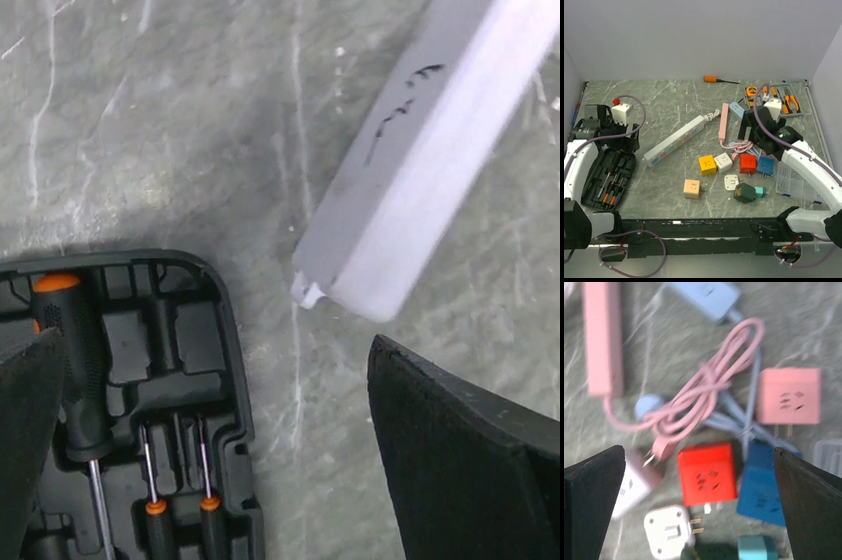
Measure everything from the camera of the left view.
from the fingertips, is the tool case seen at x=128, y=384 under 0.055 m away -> no
